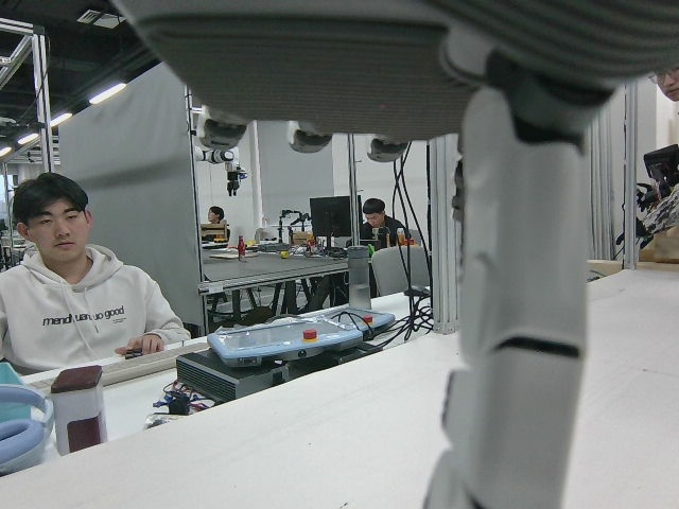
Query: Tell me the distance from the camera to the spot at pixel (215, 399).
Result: About 91.8 cm.
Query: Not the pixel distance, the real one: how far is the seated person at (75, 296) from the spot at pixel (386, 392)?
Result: Around 110.7 cm, point to point.
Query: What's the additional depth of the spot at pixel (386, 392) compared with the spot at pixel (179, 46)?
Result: 66.3 cm.
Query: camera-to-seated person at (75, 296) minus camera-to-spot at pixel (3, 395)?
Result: It's 74.2 cm farther away.
